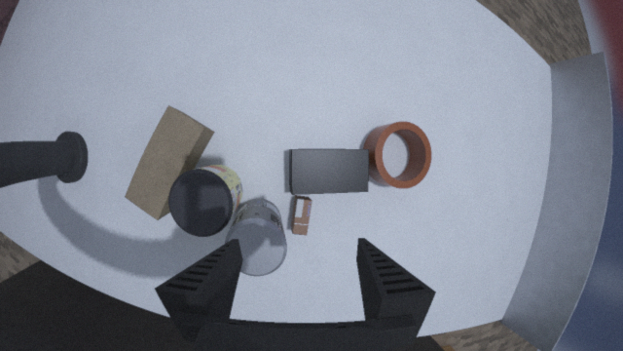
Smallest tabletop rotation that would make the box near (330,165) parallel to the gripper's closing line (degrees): 1
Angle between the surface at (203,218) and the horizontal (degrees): 0
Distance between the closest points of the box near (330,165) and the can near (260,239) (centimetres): 3.0
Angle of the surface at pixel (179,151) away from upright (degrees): 90
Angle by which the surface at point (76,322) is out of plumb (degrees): 0
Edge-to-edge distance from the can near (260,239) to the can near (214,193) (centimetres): 0.5
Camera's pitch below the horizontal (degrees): 79
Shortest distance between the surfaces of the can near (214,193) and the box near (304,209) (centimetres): 7.7
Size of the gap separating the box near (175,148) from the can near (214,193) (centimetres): 1.1
